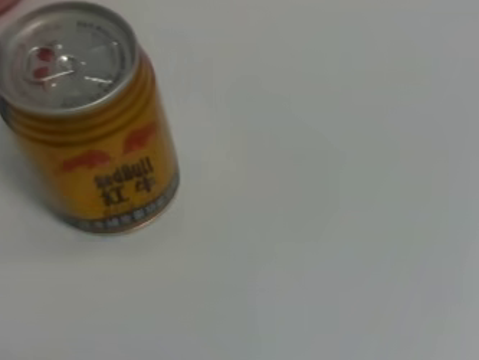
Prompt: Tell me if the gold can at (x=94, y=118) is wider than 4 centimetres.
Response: Yes

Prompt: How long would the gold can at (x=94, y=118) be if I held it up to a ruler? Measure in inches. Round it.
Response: I'd put the gold can at (x=94, y=118) at 4 inches.

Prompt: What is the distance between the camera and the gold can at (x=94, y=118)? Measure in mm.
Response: Estimated at 351 millimetres.

